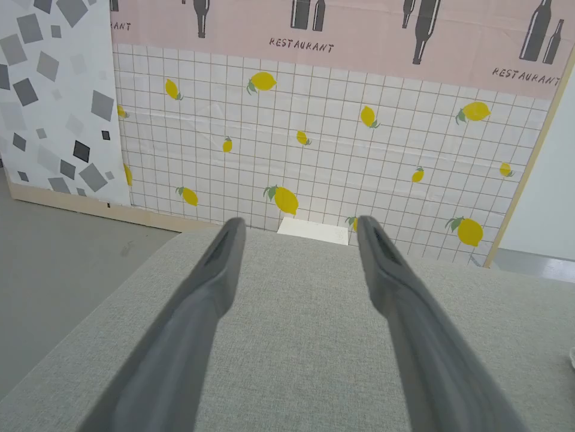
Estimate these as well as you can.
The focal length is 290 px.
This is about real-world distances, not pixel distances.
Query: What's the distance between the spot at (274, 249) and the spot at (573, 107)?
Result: ~1.084 m.
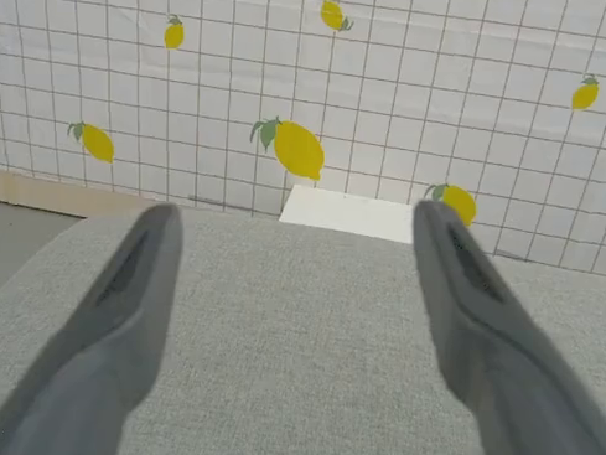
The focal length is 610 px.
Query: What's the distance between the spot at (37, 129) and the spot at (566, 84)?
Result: ~0.840 m.
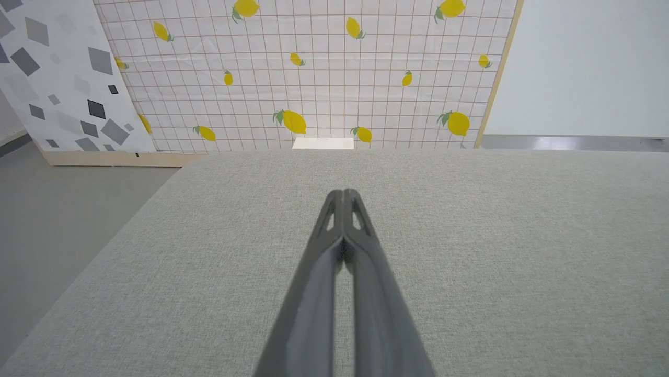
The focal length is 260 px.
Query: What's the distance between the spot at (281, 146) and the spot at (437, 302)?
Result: ~0.878 m.
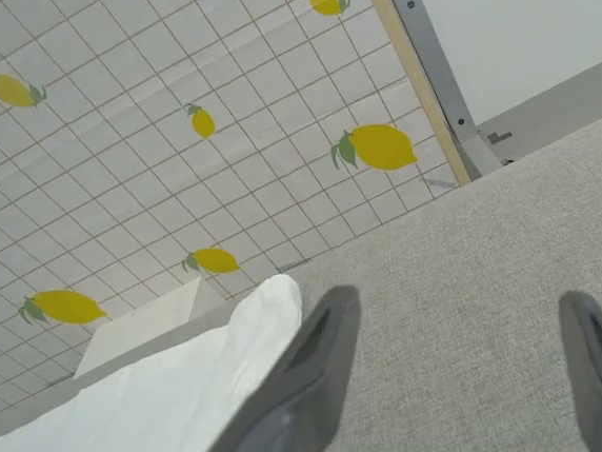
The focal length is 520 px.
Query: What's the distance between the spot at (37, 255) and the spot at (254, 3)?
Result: ~0.522 m.
